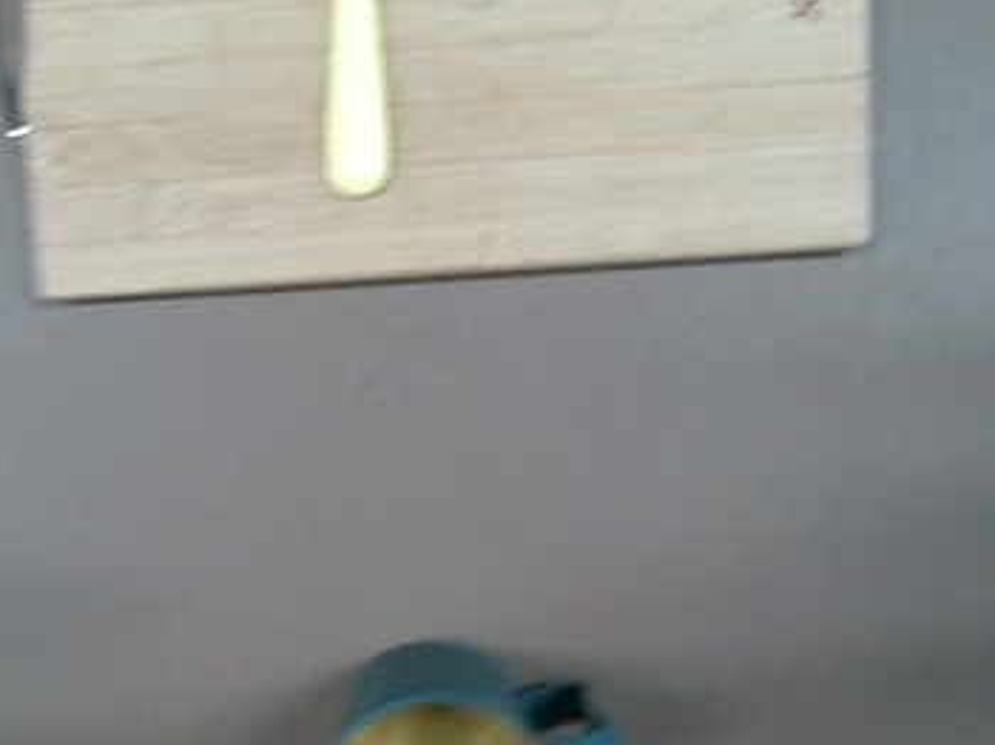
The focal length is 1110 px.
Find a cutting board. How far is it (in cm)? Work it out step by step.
Pixel: (629, 15)
Edge pixels: (25, 74), (865, 28)
Span in the image = √((865 - 25)² + (74 - 28)²) = 841 px
Real span ≈ 32.6 cm
Distance from the camera = focal length × real span / span in the image = 1110 × 32.6 / 841 = 43.0 cm
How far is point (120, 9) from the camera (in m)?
0.425
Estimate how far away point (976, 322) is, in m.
0.448
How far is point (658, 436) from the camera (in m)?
0.457
